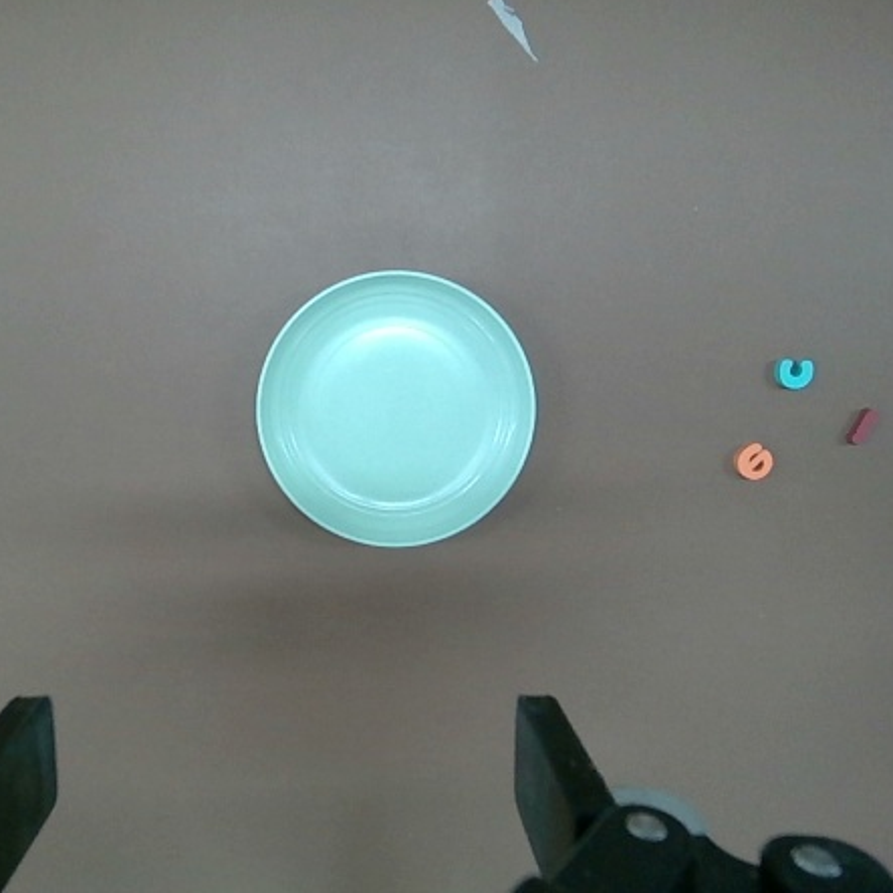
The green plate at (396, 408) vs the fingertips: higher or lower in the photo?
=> higher
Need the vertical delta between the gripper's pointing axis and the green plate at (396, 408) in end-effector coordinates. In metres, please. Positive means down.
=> -0.034
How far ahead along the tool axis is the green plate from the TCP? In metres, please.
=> 0.410
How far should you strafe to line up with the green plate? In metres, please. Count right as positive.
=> 0.053
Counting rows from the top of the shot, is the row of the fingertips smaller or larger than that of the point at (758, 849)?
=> smaller
